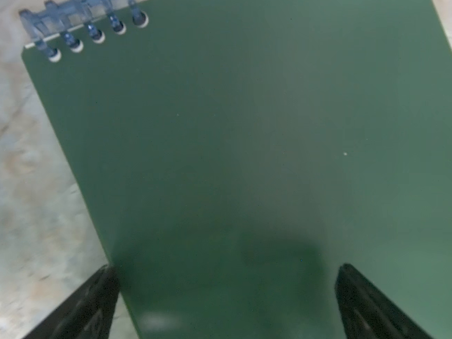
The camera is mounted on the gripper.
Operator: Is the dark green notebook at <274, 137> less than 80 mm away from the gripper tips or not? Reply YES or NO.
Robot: YES
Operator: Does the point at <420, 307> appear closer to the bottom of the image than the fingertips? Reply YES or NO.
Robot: YES
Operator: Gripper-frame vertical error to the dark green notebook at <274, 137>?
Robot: up 40 mm
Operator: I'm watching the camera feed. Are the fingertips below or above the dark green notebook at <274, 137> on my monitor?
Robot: below
